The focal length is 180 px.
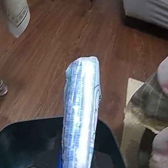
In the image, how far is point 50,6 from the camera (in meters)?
1.217

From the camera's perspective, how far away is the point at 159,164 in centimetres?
27.3

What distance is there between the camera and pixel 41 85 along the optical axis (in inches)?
28.88

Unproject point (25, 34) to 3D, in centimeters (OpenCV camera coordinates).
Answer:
(-32.0, -27.9, 94.9)

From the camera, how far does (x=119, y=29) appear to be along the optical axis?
3.707ft

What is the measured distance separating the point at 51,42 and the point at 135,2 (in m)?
0.573

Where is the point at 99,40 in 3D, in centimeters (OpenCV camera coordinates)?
(8.8, -24.4, 100.8)

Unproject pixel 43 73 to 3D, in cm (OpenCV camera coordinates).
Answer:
(-17.5, -4.7, 77.9)

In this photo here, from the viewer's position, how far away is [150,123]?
1.280ft

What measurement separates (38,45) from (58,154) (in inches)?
34.36

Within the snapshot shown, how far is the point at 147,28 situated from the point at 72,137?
1.317 metres

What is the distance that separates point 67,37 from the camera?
0.979 metres

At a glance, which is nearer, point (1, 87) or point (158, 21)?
point (1, 87)

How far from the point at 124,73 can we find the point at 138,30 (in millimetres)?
485

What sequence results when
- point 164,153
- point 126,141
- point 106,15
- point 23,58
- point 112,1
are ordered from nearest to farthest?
1. point 164,153
2. point 126,141
3. point 23,58
4. point 106,15
5. point 112,1

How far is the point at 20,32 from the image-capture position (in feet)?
1.489

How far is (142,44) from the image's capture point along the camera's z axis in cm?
106.8

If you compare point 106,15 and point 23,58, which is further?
point 106,15

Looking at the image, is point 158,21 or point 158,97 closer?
point 158,97

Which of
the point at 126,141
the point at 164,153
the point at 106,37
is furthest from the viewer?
the point at 106,37

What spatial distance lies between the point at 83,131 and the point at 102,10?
1338mm

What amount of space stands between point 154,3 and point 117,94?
0.631m

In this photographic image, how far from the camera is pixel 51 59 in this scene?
2.778 feet
